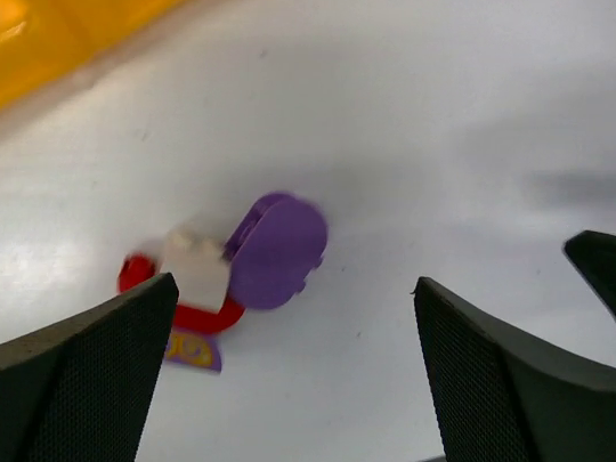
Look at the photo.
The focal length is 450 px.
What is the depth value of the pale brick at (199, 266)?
8.5 inches

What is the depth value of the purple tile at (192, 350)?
8.9 inches

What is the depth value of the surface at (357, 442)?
12.0 inches

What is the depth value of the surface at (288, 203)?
8.9 inches

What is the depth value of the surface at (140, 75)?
8.7 inches

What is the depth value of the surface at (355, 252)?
10.9 inches

